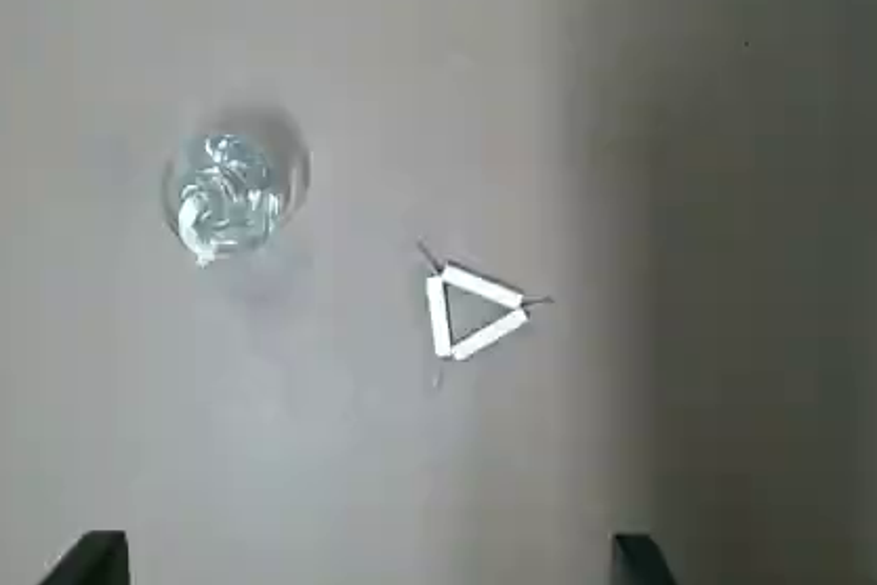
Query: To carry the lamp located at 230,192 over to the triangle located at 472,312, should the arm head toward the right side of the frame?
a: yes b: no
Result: a
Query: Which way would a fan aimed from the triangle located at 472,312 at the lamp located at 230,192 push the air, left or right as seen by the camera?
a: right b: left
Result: b
